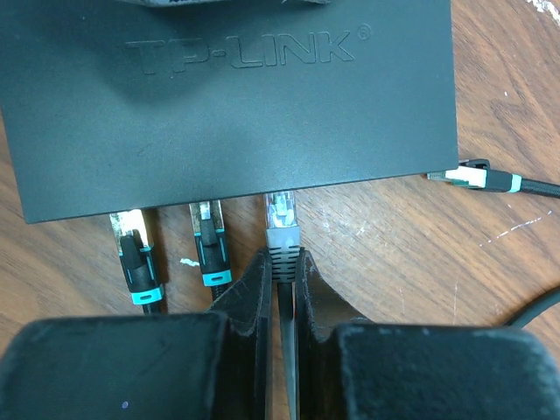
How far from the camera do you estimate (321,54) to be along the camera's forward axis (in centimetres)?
11.6

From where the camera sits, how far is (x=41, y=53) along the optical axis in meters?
0.105

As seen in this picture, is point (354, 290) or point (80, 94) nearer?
point (80, 94)

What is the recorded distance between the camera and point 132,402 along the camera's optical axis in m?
0.029

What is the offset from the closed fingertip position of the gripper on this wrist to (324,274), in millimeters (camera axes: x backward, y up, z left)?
(-9, -9, -18)

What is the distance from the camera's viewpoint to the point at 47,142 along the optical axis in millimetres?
108

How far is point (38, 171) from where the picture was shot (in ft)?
0.358

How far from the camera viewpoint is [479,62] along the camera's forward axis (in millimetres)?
160

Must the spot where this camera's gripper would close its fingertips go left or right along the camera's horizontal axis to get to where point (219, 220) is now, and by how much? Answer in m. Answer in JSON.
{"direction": "left", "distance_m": 0.026}

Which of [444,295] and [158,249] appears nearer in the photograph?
[158,249]

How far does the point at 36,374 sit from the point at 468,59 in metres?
0.189

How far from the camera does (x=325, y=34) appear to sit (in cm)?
11.6

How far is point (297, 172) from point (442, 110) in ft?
0.189

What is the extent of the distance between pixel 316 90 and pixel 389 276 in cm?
9.4

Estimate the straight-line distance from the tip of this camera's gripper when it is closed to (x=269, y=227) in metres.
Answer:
0.021

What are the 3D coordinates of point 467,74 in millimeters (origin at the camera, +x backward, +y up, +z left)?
(-160, 66, -85)

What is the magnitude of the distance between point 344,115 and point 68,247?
0.119m

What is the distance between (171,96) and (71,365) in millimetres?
98

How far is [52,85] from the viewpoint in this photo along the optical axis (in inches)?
4.19

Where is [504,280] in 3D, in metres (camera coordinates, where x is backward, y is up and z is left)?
(-0.177, -0.034, -0.113)

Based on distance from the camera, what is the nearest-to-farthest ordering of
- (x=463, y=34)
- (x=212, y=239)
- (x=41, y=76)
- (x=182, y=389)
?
1. (x=182, y=389)
2. (x=41, y=76)
3. (x=212, y=239)
4. (x=463, y=34)

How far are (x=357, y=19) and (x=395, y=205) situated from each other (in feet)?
0.265

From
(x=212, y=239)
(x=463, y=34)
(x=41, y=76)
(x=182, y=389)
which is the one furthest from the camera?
(x=463, y=34)

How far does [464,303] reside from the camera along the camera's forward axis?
0.570ft

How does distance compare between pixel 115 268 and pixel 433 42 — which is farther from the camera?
pixel 115 268

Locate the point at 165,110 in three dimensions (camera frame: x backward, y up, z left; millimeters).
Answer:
(-112, 34, 40)

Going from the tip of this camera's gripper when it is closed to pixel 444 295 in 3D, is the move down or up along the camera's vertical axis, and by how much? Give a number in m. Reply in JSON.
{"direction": "down", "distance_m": 0.022}
